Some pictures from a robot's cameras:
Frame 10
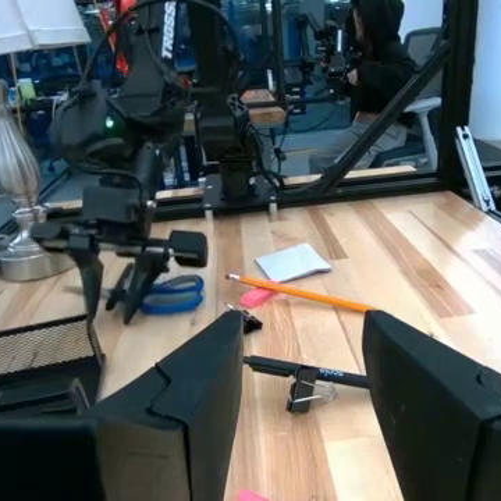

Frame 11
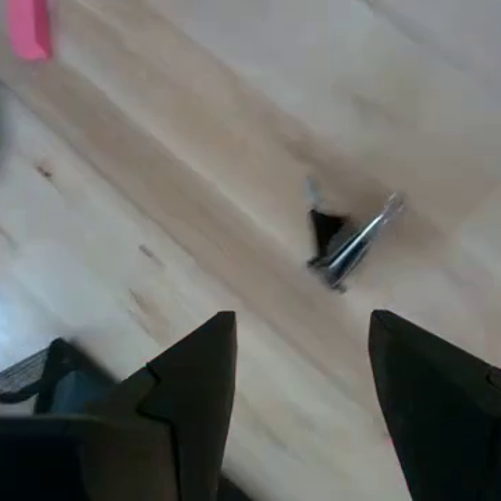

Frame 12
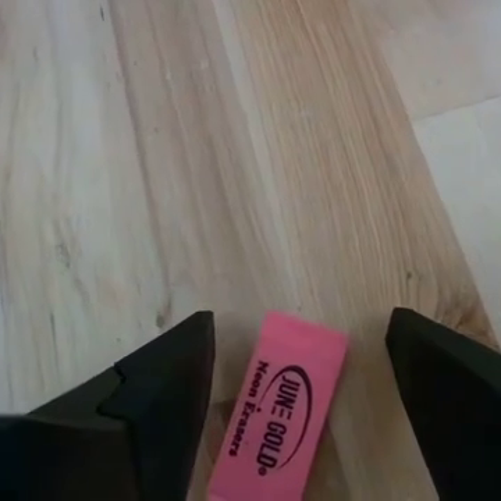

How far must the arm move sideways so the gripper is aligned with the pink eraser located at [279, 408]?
Left: 7 millimetres.
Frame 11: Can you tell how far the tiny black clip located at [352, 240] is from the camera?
144 millimetres.
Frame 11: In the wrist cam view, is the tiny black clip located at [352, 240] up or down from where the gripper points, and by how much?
Up: 11 millimetres.
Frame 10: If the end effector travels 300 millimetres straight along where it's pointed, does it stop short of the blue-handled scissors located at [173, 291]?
Yes.
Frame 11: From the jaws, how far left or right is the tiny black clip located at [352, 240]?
Right: 18 millimetres.
